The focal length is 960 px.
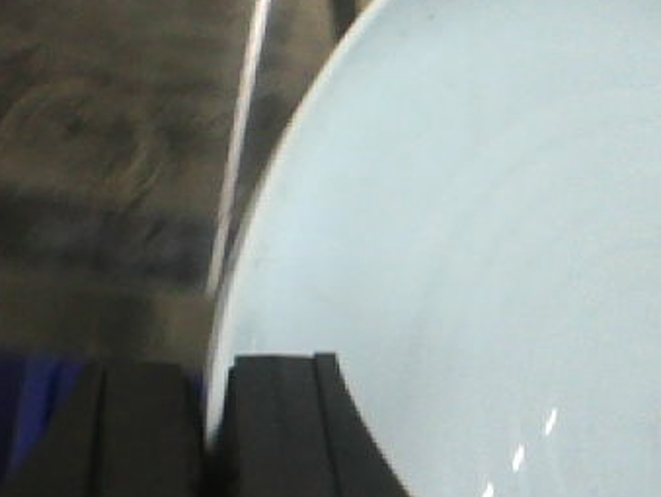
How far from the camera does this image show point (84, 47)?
0.435m

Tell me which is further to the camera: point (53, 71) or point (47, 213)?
point (53, 71)

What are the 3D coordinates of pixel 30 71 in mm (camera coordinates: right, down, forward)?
(-135, -80, 416)

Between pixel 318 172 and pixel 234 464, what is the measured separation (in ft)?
0.186

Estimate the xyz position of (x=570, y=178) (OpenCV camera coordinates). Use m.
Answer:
(0.041, -0.012, 0.171)

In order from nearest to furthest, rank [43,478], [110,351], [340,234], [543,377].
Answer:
1. [43,478]
2. [340,234]
3. [543,377]
4. [110,351]

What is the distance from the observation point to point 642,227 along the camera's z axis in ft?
0.588

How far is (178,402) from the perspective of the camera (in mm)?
107

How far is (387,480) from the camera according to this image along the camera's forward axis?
0.094m

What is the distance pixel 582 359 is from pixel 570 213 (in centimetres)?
2.5

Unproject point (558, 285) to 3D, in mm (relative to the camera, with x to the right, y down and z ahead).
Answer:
(38, 6, 171)

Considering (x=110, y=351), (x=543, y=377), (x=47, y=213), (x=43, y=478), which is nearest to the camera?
(x=43, y=478)

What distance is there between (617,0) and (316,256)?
2.93 inches

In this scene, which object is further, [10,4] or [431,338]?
[10,4]

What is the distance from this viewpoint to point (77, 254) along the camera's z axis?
368 millimetres

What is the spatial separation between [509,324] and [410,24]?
0.053m

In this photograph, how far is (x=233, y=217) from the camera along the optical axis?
0.383 m

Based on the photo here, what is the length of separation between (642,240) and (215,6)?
1.121 ft

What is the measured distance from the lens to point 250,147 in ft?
1.402

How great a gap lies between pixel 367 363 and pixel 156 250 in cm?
24.0

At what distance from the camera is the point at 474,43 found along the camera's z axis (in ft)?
0.517

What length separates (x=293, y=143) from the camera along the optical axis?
0.132m

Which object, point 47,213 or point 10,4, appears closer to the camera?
point 47,213
